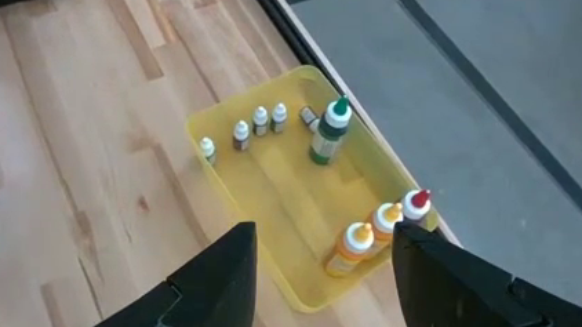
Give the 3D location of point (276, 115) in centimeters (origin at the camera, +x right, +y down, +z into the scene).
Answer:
(-1.8, -6.0, 56.2)

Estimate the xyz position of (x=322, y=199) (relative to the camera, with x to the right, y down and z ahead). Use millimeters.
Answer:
(38, 44, 553)

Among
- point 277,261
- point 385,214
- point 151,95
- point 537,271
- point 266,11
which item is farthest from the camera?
point 537,271

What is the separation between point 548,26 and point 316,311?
2202 millimetres

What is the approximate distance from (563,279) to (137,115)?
1.51 meters

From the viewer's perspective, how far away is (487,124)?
178.5 cm

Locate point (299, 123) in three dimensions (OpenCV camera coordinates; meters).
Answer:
(0.012, -0.053, 0.604)

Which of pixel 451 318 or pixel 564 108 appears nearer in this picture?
pixel 451 318

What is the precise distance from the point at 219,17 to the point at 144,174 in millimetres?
281

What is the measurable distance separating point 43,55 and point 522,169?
5.393ft

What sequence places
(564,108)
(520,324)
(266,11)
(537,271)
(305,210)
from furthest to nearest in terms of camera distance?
(564,108)
(537,271)
(266,11)
(305,210)
(520,324)

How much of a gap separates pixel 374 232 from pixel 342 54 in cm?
151.6

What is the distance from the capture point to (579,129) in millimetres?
1846

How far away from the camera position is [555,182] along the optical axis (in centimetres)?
169.0

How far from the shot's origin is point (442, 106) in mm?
1798

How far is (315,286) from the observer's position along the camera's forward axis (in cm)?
50.0

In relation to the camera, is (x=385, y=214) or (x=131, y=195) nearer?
(x=385, y=214)

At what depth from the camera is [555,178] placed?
170.1 cm

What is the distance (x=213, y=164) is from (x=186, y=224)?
8.1cm

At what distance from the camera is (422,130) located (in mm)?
1722

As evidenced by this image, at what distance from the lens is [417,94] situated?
181.2 cm

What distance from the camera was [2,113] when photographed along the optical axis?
1.803 feet
